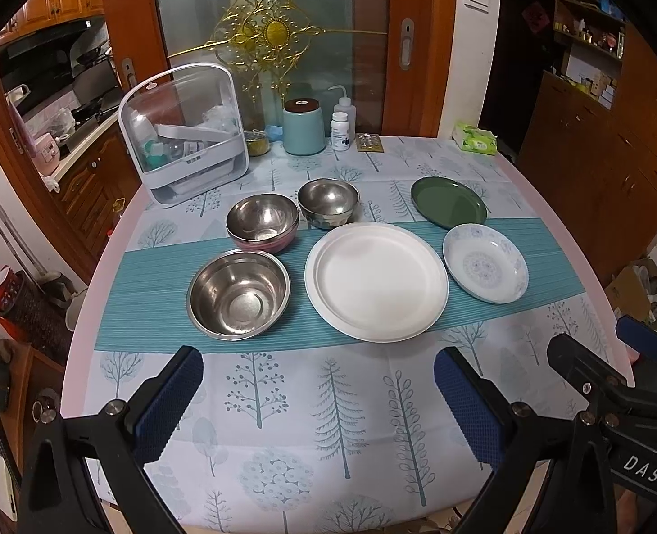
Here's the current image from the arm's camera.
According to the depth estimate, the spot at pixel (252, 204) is 18.7 inches from the camera.
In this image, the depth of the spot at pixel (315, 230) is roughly 19.9 inches.
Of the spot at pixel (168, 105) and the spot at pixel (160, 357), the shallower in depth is the spot at pixel (160, 357).
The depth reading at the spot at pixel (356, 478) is 10.1 inches.
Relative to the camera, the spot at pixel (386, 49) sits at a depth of 22.8 inches.
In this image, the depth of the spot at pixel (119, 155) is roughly 52.4 inches.
